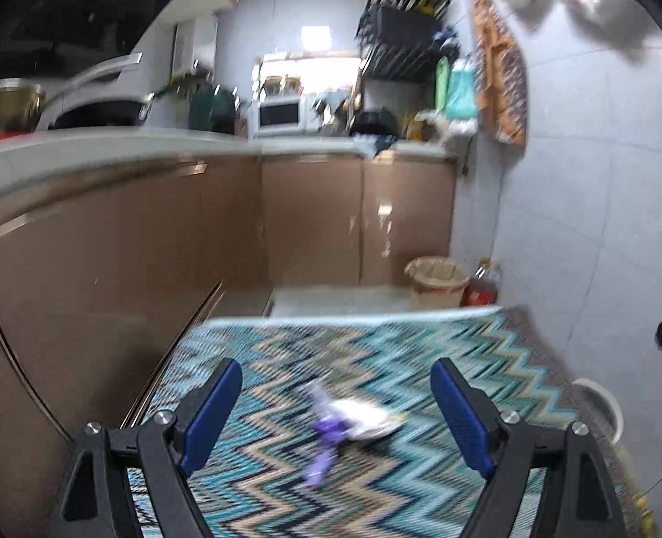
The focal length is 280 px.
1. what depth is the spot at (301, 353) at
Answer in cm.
The camera is 36.8 centimeters from the spot at (301, 353).
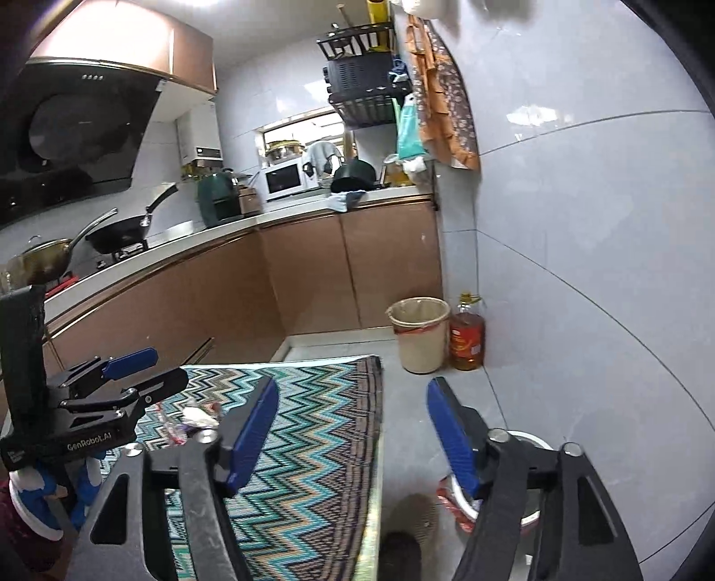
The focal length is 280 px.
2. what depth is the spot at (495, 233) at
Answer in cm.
The camera is 81.5 centimeters from the spot at (495, 233).
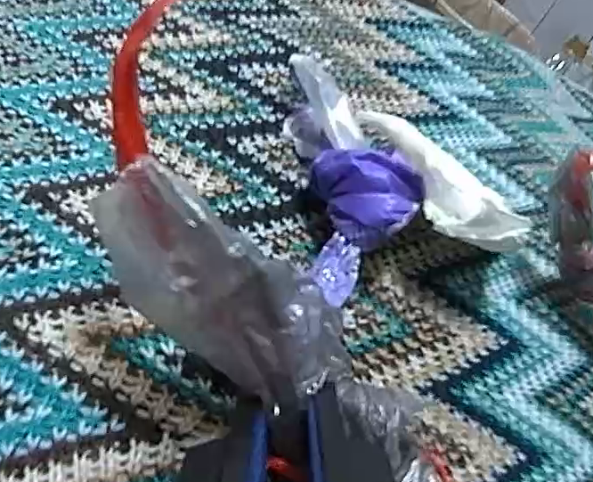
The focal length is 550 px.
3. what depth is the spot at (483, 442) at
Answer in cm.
The camera is 16.2 centimeters from the spot at (483, 442).
